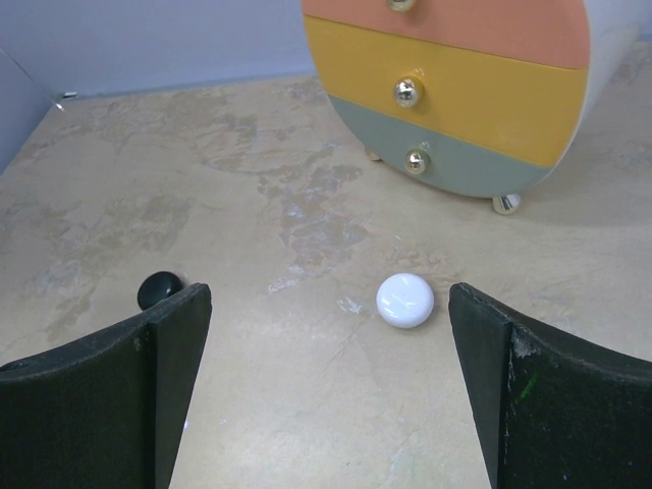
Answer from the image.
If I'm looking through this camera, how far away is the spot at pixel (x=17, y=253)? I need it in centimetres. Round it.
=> 53 centimetres
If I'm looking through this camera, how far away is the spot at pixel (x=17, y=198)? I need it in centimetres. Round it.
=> 60 centimetres
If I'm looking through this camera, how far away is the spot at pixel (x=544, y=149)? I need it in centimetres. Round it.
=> 27 centimetres
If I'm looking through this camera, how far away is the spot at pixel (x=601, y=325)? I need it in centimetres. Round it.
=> 31 centimetres
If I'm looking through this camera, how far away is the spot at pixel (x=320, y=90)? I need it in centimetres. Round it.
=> 55 centimetres
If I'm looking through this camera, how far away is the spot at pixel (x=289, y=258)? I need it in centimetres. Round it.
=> 42 centimetres
